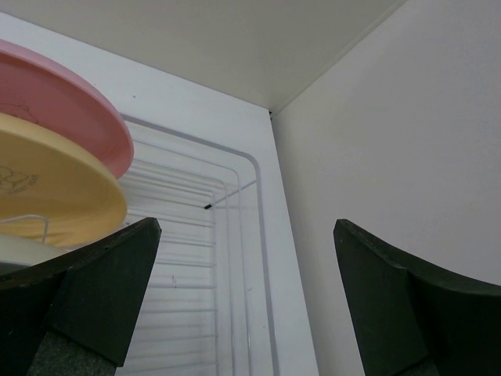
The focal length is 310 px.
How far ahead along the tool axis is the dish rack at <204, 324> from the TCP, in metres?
0.036

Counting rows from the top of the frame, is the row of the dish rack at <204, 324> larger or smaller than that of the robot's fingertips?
larger

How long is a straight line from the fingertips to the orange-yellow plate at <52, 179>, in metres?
0.163

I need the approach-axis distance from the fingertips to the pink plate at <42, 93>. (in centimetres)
10.8

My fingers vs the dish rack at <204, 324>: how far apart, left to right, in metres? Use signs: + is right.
-0.063

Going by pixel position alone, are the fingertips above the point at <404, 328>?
yes

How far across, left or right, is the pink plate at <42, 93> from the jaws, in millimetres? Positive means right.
-149

